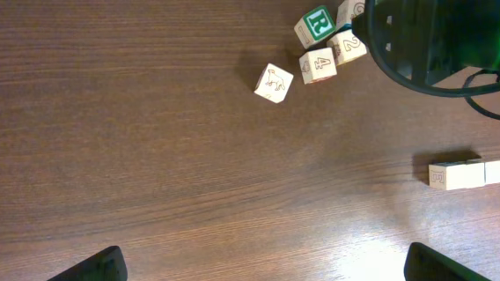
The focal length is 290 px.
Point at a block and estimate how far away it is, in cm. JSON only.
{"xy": [314, 27], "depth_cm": 30.8}
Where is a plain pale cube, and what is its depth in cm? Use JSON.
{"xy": [275, 79], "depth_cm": 30.3}
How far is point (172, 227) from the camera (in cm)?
32.1
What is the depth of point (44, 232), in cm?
29.4
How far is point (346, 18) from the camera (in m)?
0.318
